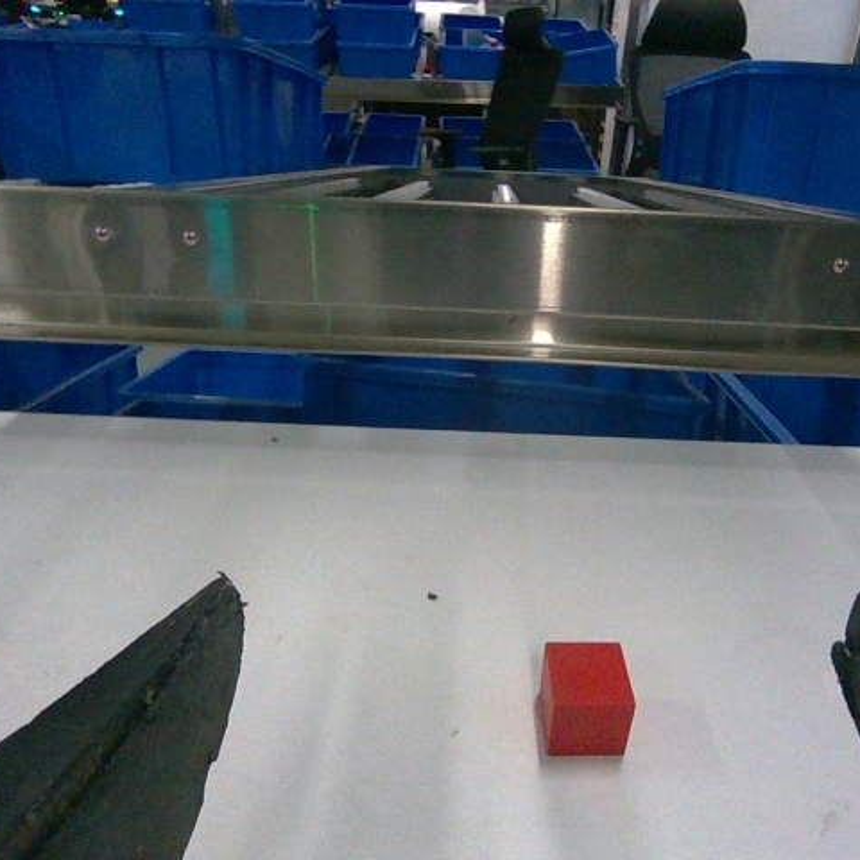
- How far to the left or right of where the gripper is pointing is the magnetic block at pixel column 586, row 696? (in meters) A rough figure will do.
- right: 0.03 m
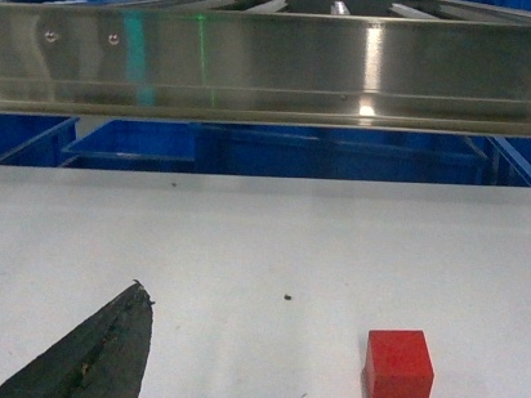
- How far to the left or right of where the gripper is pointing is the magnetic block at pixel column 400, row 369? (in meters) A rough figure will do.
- right: 0.03 m
